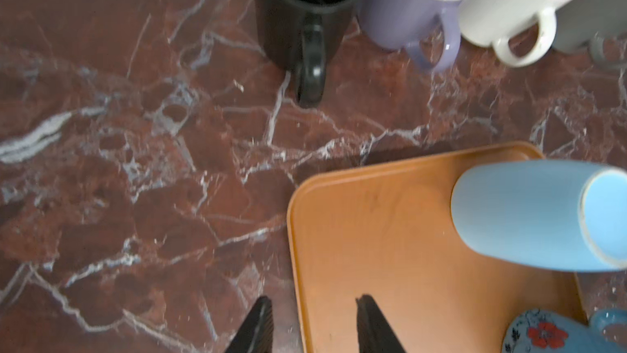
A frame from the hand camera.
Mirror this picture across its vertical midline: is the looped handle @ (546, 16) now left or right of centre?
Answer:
Left.
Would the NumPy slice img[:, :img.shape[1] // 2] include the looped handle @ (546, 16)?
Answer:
No.
